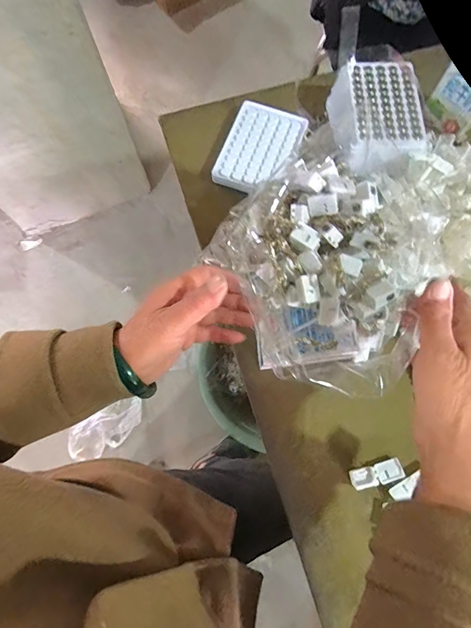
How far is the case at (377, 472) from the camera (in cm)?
38.7
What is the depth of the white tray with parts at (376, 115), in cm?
46.0
